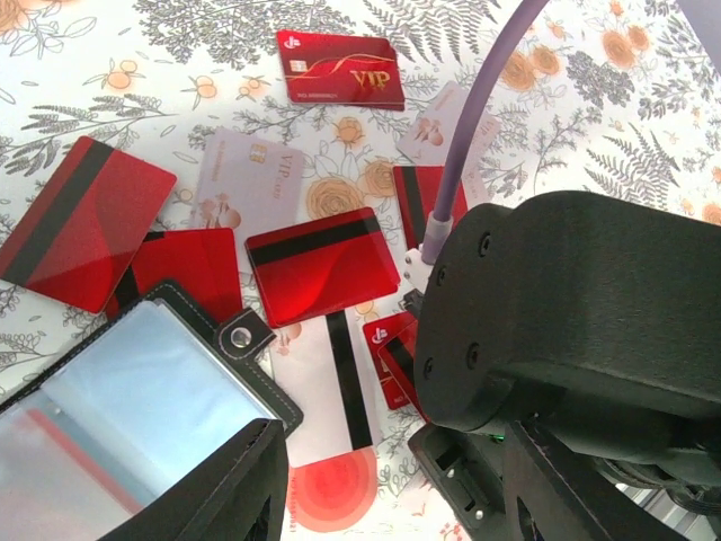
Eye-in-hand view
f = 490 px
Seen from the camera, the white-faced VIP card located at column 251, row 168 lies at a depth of 0.29 metres.
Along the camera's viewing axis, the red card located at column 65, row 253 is 0.24 metres out.
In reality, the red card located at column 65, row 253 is 0.05 metres wide.
